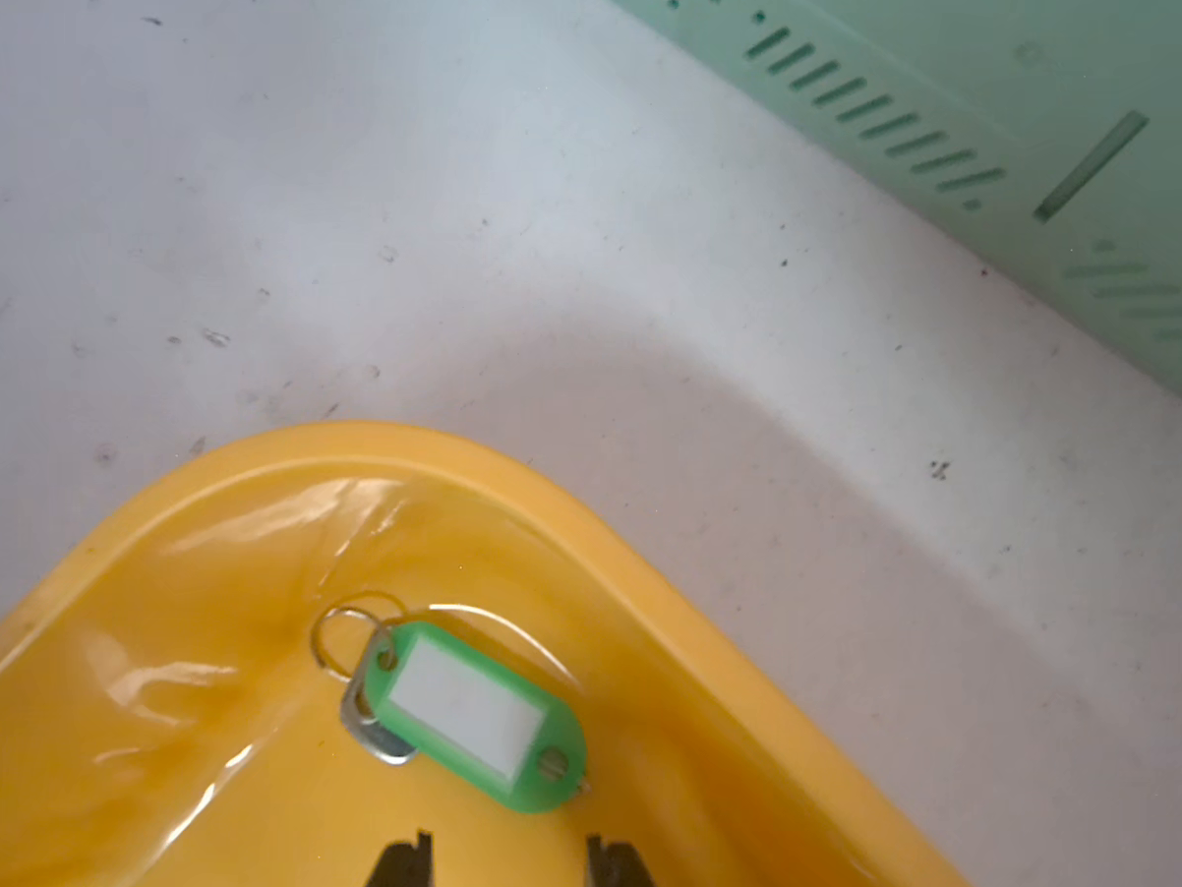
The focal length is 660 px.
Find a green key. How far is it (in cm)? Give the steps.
Position in the image: (444, 694)
Opposite edges: (368, 647), (581, 783)
Apparent size = sqrt((581 - 368)^2 + (783 - 647)^2) = 253 px
Actual size ≈ 4.9 cm
Distance from the camera = focal length * actual size / apparent size = 660 * 4.9 / 253 = 12.8 cm
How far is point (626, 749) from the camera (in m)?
0.13
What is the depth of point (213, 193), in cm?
17.7
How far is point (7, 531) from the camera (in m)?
0.17
